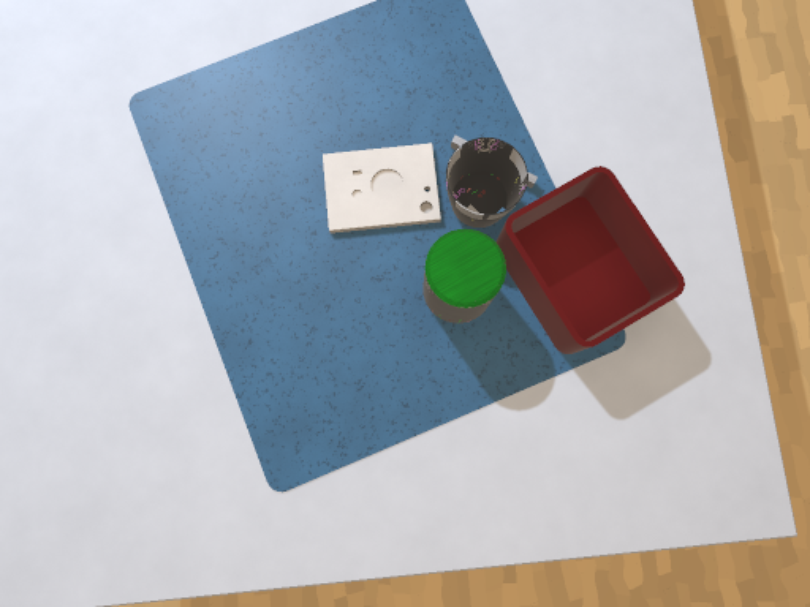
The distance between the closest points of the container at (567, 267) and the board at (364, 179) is 6.4 centimeters.
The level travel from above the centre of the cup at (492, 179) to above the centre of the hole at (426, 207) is 5.9 centimeters.
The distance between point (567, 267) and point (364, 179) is 23.9 centimeters.
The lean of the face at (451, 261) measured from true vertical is 90°.
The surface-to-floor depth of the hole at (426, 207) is 0.9 centimeters.
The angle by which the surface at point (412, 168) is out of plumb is 90°.
